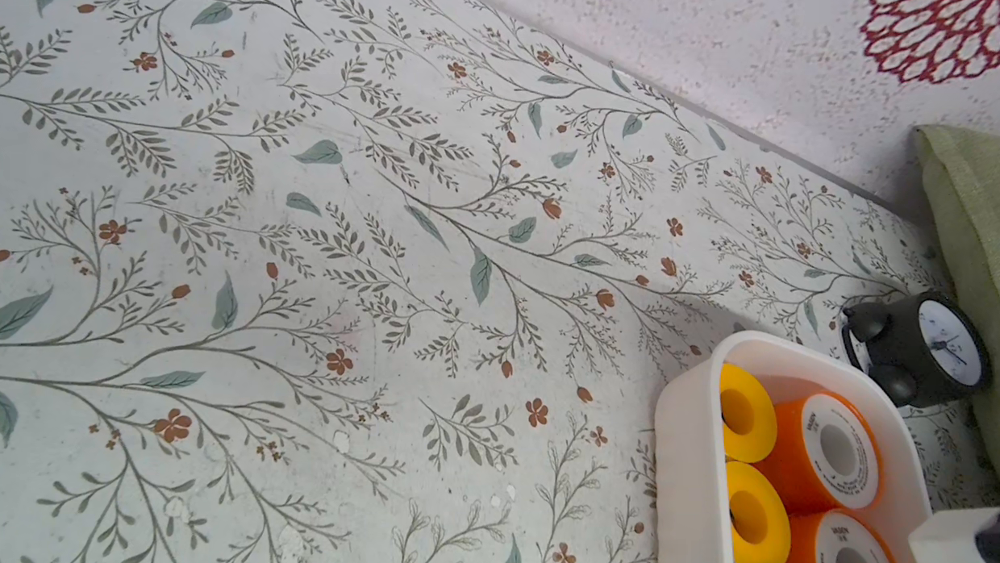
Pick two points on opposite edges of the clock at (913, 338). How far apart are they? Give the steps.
Real size ≈ 8.5 cm
Opposite edges: (906, 296), (925, 405)
Size in the image = √((925 - 906)² + (405 - 296)²) = 111 px
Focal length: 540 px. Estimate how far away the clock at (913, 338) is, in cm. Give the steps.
Depth = focal length · real size / size in the image = 540 · 8.5 / 111 = 41.4 cm
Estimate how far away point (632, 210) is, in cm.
42.1
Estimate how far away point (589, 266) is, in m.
0.387
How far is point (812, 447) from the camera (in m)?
0.332
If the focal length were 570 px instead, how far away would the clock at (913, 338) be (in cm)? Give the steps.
Depth = focal length · real size / size in the image = 570 · 8.5 / 111 = 43.6 cm
